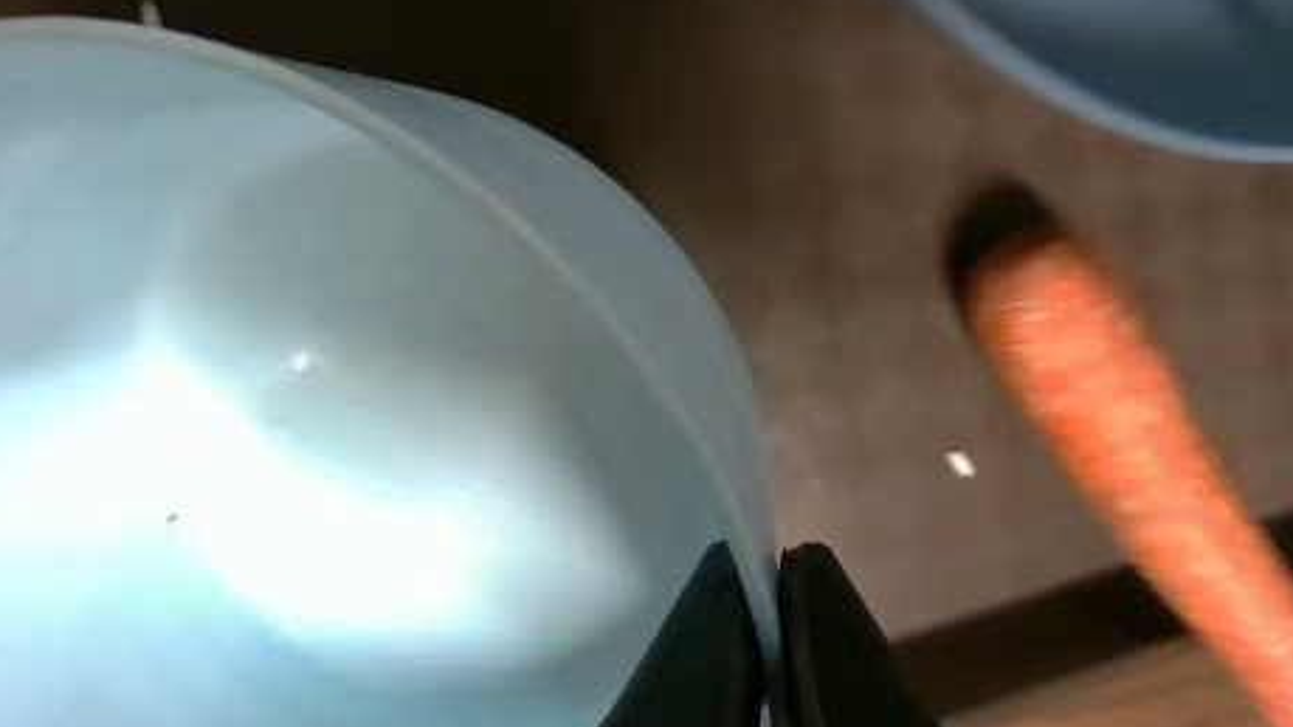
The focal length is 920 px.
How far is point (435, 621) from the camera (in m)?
0.14
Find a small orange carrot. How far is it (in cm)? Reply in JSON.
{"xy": [1085, 376], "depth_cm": 15.9}
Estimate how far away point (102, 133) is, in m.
0.11
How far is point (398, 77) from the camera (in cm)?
14.7
